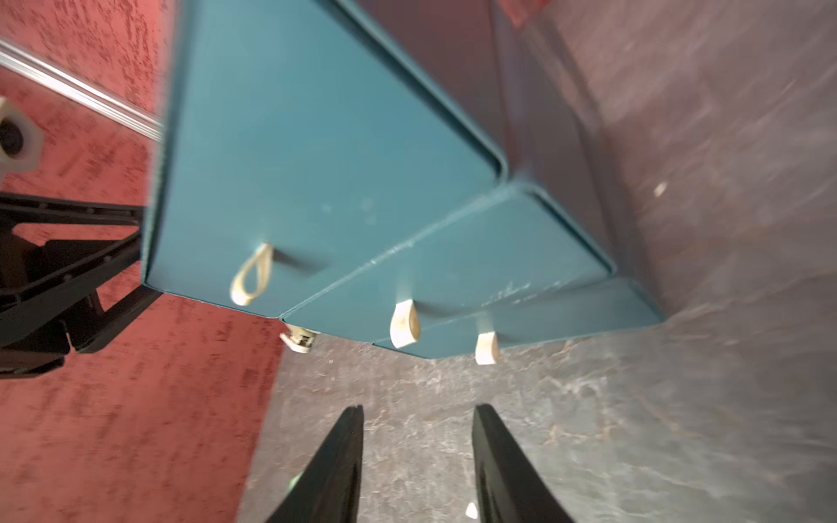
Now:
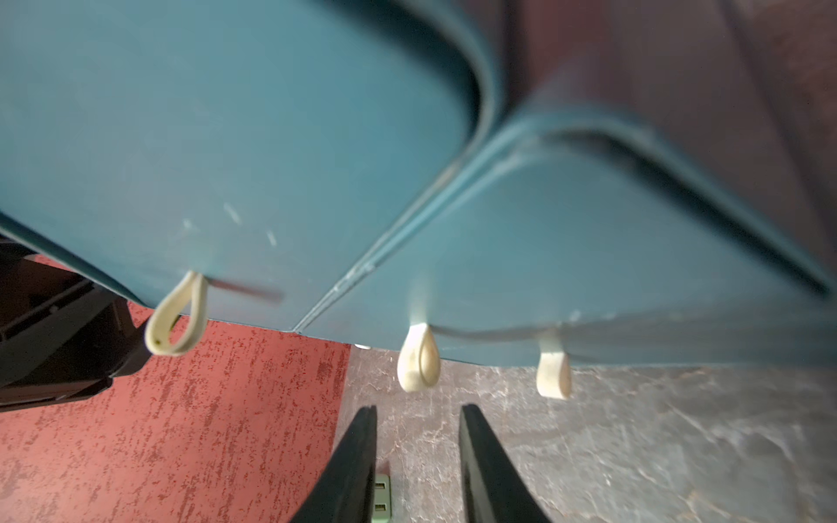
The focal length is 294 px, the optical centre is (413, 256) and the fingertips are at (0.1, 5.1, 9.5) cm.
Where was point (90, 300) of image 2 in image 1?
[100, 273]
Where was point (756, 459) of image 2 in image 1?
[584, 399]
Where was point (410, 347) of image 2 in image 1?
[400, 315]
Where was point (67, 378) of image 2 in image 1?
[42, 349]
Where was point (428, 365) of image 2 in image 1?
[414, 328]
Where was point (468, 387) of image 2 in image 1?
[407, 378]
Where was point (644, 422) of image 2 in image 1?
[530, 387]
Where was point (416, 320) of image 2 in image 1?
[402, 299]
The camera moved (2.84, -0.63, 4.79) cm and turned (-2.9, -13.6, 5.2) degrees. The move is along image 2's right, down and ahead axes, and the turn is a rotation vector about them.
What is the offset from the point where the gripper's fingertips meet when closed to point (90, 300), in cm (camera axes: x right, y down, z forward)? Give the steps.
Same point in image 1: (100, 273)
Lens distortion: small
Corrected for the turn = (100, 273) rotated by (2.9, 13.6, -5.2) degrees = (223, 277)
Disparity in x = 223 - 90 = 133 px
Pixels from centre = 223 - 413 = -190 px
Depth = (focal length * move right - pixels from centre * move ahead) / disparity = (294 * 2.84 - (-190) * 4.79) / 133 = (834.96 - (-910.1)) / 133 = 1745.06 / 133 = 13.1 cm
Right of the camera = (x - centre x) * depth / focal length = (90 - 413) * 13.1 / 294 = -14.4 cm
Down from the camera = (y - centre y) * depth / focal length = (300 - 256) * 13.1 / 294 = 2.0 cm
From the fingertips = (right, down, depth) - fingertips = (-14.4, 2.0, 13.1) - (0.1, 5.1, 9.5) = (-14.5, -3.1, 3.6) cm
Would closing now pinch that exact spot? no
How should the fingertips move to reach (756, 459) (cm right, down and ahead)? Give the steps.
Same point in image 1: (584, 399)
Lens distortion: small
Corrected for the turn = (584, 399) rotated by (2.9, 13.6, -5.2) degrees = (704, 385)
Disparity in y = 385 - 459 = -74 px
Pixels from centre = 385 - 256 = 129 px
Depth = (focal length * move down - pixels from centre * move ahead) / disparity = (294 * (-0.63) - 129 * 4.79) / (-74) = (-185.22 - 617.91) / (-74) = -803.13 / (-74) = 10.9 cm
Right of the camera ≈ 12.8 cm
Down from the camera ≈ 7.1 cm
From the fingertips = (right, down, depth) - fingertips = (12.8, 7.1, 10.9) - (0.1, 5.1, 9.5) = (12.7, 2.0, 1.4) cm
Would closing now pinch that exact spot? no
